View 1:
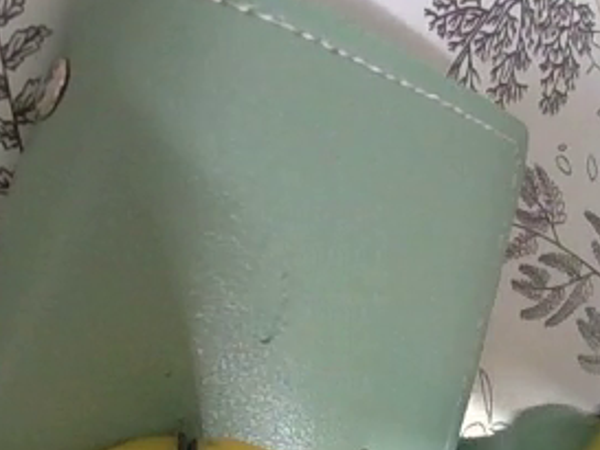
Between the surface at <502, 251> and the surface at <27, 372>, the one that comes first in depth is the surface at <27, 372>.
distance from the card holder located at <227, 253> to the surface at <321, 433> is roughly 0.03 metres
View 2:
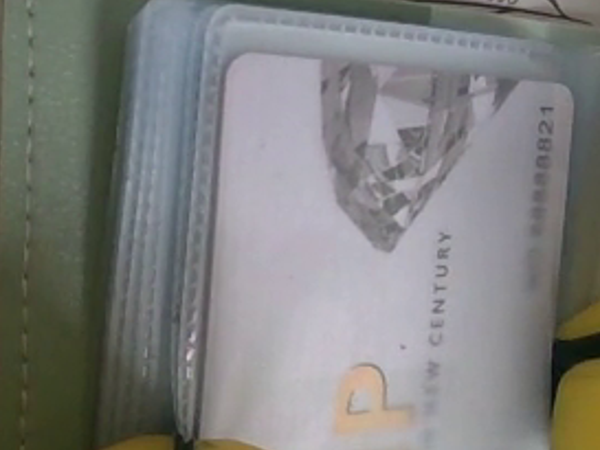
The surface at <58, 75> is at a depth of 0.09 metres.
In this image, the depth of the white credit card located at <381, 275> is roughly 0.11 metres.
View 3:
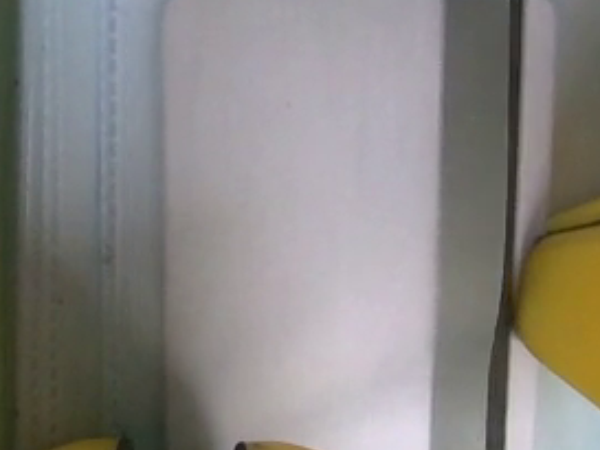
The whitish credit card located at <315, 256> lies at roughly 0.10 metres from the camera.
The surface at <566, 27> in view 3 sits 0.12 metres from the camera.
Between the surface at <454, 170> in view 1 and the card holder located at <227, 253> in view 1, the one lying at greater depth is the surface at <454, 170> in view 1.
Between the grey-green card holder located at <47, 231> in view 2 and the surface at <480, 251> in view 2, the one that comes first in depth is the grey-green card holder located at <47, 231> in view 2.
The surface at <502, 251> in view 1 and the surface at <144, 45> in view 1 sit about 0.06 metres from each other.
